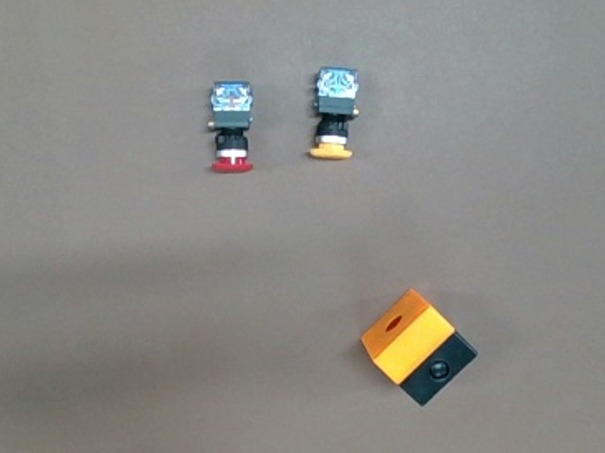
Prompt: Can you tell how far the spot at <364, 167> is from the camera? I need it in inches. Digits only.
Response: 24.3

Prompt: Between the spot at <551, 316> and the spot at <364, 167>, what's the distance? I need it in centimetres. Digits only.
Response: 24.3

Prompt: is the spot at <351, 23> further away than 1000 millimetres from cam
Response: no

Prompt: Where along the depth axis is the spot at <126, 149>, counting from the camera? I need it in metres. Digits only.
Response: 0.600

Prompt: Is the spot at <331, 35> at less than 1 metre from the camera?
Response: yes

